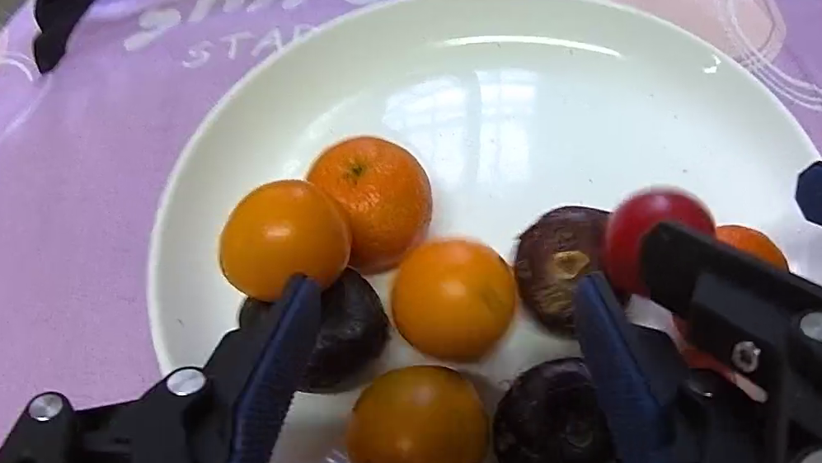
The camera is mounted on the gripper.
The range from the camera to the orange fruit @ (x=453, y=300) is 13 centimetres.
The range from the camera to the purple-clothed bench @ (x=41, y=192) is 21 centimetres.
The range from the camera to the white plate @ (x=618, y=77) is 23 centimetres.
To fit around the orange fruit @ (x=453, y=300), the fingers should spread 3 centimetres.
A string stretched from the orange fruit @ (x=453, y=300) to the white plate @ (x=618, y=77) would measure 15 centimetres.
